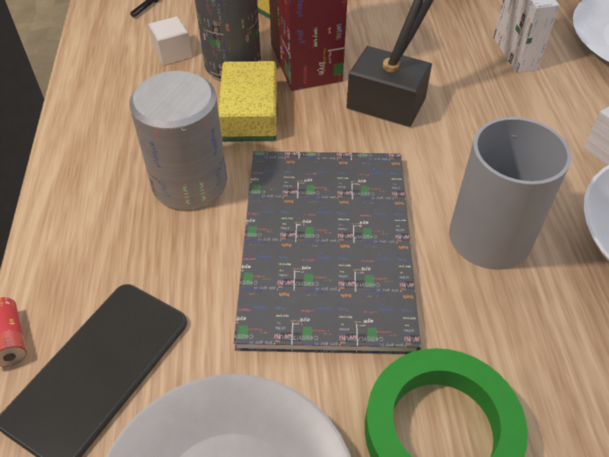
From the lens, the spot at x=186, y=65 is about 0.754 m away.
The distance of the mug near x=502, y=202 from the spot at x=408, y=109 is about 0.197 m.
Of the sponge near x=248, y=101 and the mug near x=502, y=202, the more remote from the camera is the sponge.
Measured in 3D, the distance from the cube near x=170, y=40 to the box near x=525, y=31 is 0.396 m.
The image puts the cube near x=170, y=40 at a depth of 0.732 m.
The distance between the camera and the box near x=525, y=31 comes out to 0.710 m.
